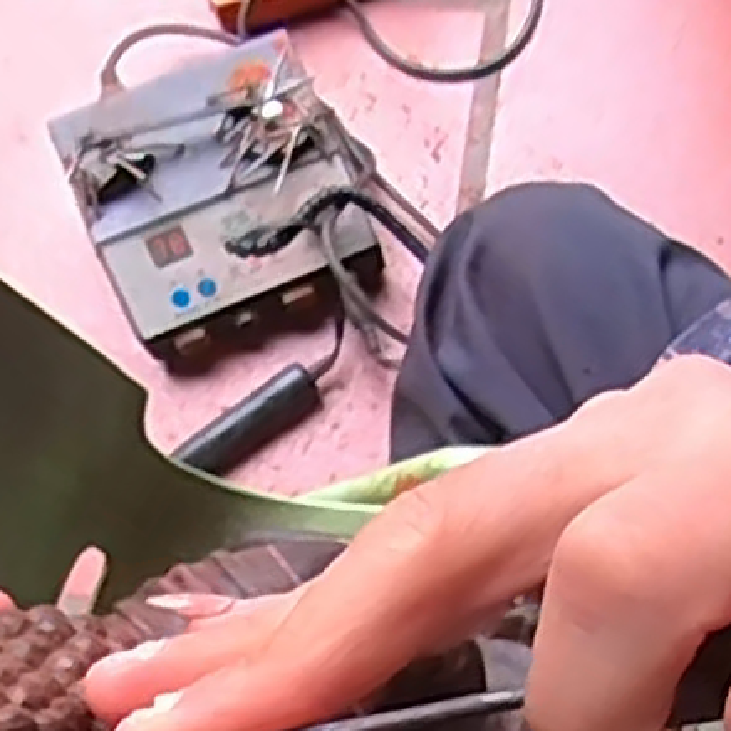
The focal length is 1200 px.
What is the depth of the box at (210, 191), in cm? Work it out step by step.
Edge pixels: (167, 72), (266, 324)
Physical span ≈ 18.6 cm
Span in pixels = √((266 − 167)² + (324 − 72)²) = 271 px
Distance from the camera = focal length × physical span ÷ span in pixels = 1200 × 18.6 ÷ 271 = 82.4 cm
